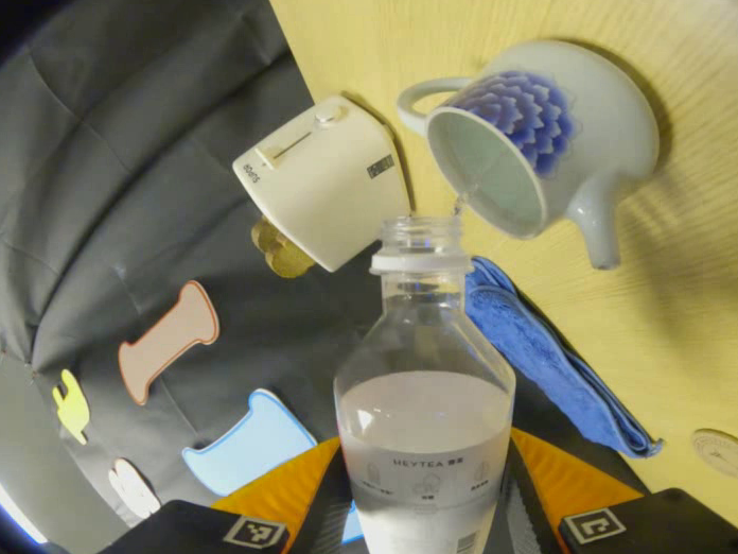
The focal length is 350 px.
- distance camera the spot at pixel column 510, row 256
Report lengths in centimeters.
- around 33.1 cm
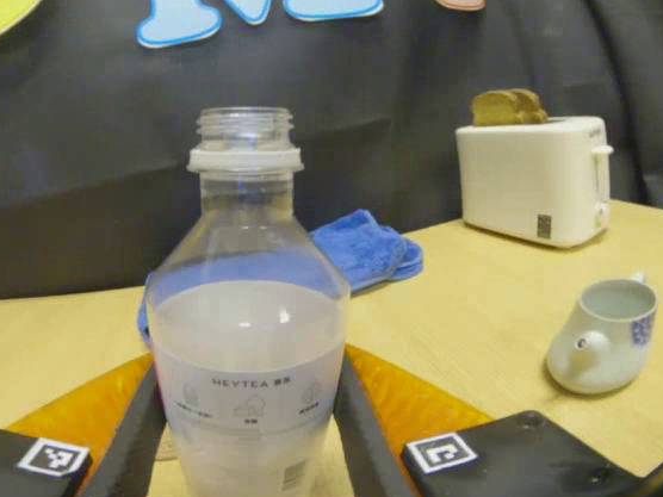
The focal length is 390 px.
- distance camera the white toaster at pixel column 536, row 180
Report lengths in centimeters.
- around 43.1 cm
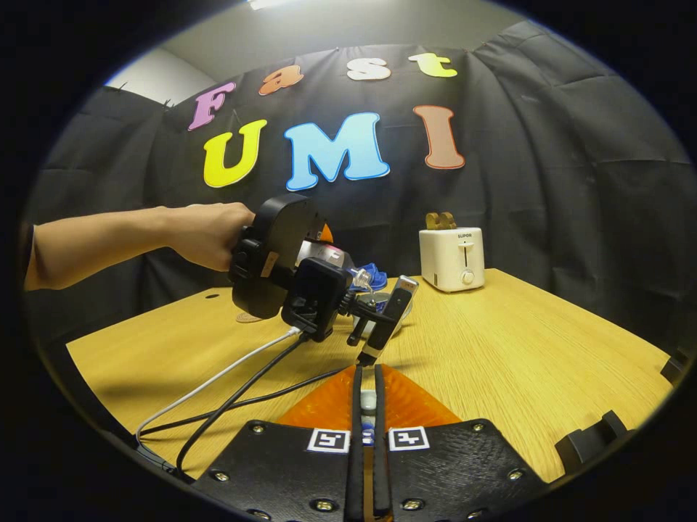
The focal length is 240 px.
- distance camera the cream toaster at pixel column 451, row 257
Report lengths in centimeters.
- around 48.7 cm
